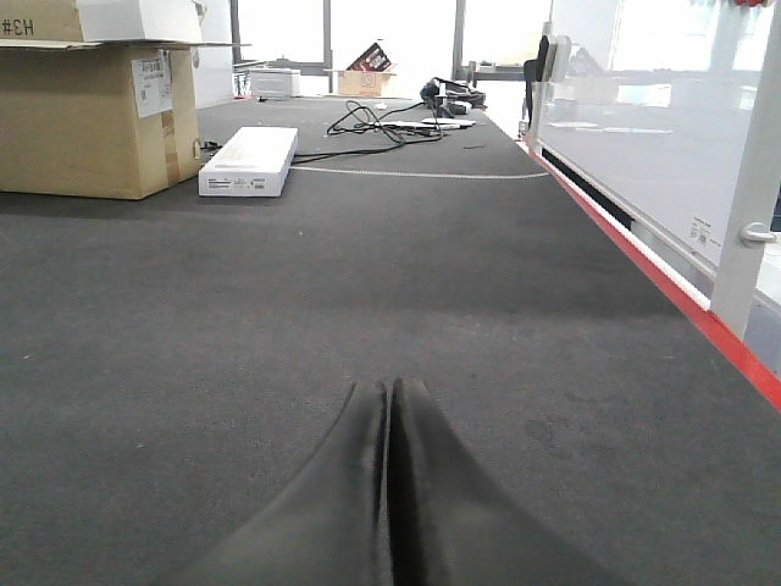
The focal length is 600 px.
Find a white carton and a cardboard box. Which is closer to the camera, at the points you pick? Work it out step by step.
White carton: at (250, 167), depth ≈ 107.1 cm
Cardboard box: at (99, 122), depth ≈ 95.6 cm
Depths: 95.6 < 107.1
Answer: cardboard box
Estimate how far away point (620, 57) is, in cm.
102.3
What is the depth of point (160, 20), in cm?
91.3
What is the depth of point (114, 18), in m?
0.843
